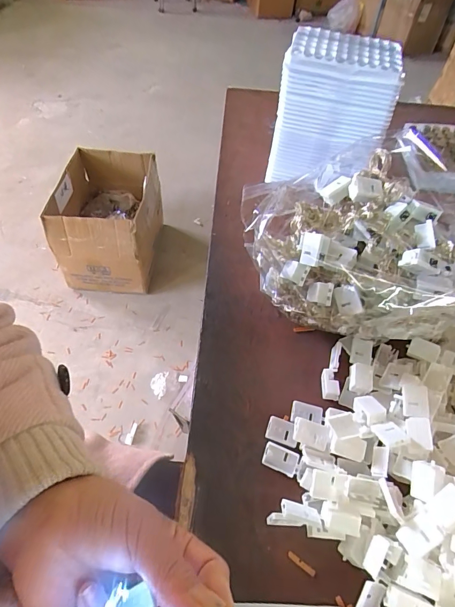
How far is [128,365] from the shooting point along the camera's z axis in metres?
1.13

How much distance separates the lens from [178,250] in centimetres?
140.6

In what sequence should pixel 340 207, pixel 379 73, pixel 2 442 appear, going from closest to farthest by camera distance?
pixel 2 442, pixel 340 207, pixel 379 73

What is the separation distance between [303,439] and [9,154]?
195.3cm

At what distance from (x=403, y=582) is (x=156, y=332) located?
102.6 cm

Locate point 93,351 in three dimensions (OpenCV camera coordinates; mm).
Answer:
(-415, 150, 1150)

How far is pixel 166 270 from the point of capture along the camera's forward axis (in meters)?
1.40

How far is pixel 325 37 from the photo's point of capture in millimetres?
418

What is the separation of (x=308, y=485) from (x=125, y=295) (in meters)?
1.10

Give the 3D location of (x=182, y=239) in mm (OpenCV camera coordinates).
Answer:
(-174, -248, 1437)

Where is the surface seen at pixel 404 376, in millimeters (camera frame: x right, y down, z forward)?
(156, 64, 326)

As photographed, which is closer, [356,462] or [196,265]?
[356,462]

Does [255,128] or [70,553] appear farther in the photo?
[255,128]

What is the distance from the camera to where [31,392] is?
0.894ft

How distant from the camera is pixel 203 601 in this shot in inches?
6.59

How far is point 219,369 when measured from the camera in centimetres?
35.6

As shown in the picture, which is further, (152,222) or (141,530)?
(152,222)

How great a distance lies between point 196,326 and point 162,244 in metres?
0.39

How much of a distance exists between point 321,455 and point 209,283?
0.681 ft

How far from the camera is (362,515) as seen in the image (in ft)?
0.88

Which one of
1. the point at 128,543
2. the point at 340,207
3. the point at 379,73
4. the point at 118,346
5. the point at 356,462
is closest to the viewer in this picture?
the point at 128,543

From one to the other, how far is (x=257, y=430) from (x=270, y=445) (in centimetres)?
1.9

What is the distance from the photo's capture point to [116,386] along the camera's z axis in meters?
1.09
